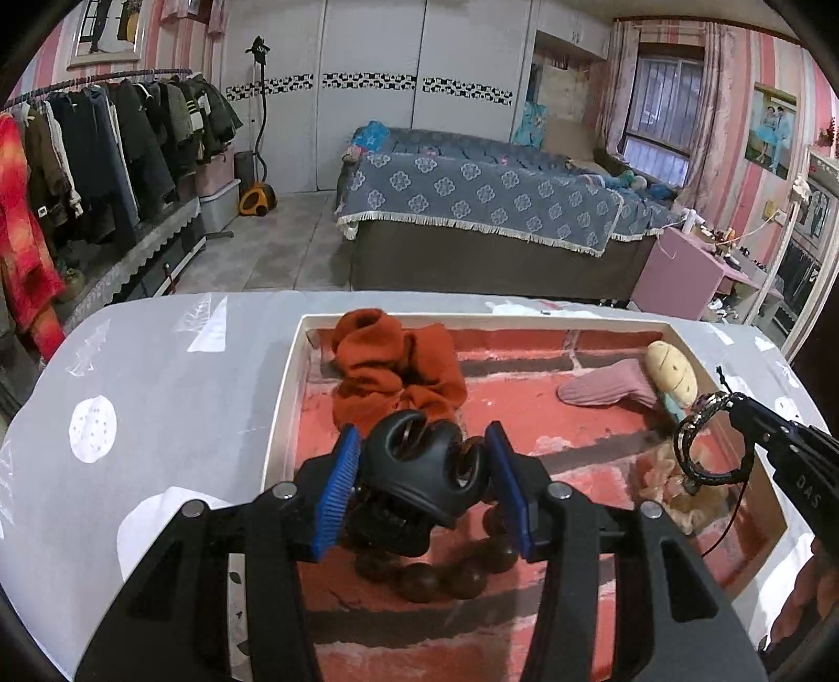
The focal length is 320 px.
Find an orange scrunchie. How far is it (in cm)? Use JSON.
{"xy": [391, 368], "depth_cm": 17.8}
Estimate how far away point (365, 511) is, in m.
0.10
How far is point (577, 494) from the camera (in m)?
0.07
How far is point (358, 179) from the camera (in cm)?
112.8
